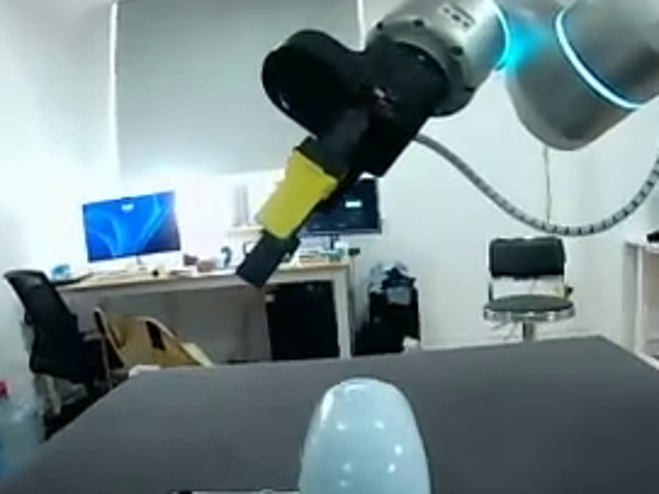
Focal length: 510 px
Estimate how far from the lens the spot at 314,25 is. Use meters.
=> 2.84 meters
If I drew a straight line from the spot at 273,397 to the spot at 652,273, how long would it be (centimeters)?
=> 267 centimeters
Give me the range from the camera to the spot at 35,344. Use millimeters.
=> 2100 millimeters
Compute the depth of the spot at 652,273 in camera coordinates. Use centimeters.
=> 246 centimeters
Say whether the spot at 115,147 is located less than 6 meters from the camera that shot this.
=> yes
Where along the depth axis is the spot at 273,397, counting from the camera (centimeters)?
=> 55 centimeters
